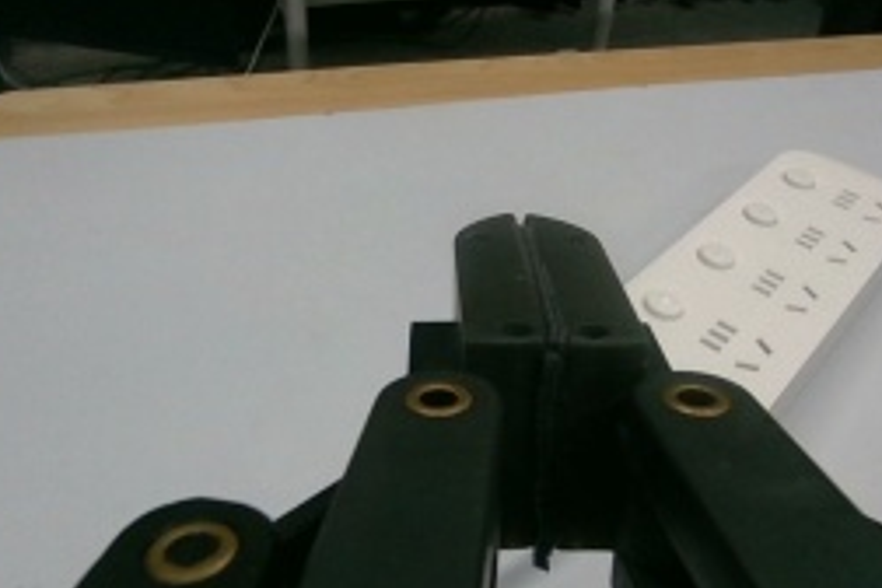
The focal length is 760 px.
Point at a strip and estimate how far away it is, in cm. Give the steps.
Pixel: (782, 264)
Opposite edges: (708, 214), (840, 317)
Size in pixels = sqrt((840 - 708)^2 + (317 - 214)^2) = 167 px
True size ≈ 7.2 cm
Depth = focal length * true size / size in pixels = 760 * 7.2 / 167 = 32.8 cm
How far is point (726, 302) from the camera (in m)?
0.287
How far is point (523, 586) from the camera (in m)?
0.229
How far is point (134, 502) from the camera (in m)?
0.242
